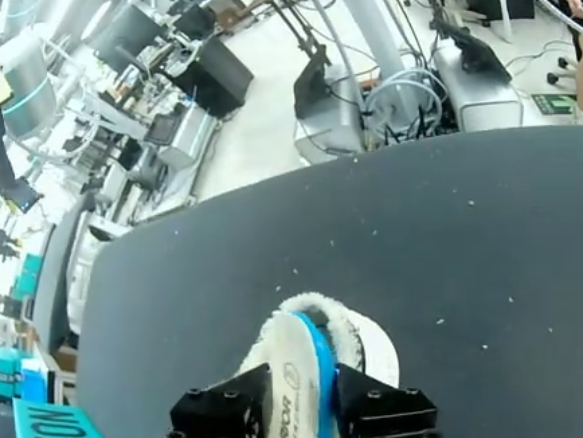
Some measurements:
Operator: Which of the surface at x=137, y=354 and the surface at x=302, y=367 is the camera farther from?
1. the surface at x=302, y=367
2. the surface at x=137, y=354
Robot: 2. the surface at x=137, y=354
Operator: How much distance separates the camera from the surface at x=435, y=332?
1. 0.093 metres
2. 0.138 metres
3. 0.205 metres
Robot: 2. 0.138 metres
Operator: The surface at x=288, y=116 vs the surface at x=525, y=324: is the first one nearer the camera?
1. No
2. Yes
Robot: 1. No
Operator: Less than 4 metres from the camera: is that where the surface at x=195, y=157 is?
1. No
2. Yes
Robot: 2. Yes
